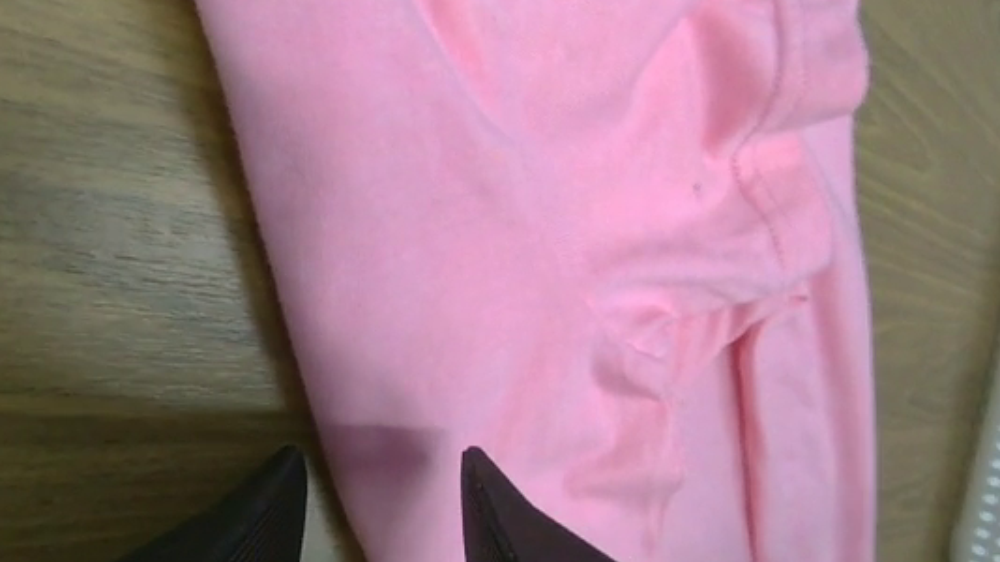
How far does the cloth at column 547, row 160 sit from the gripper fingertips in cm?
~8.0 cm
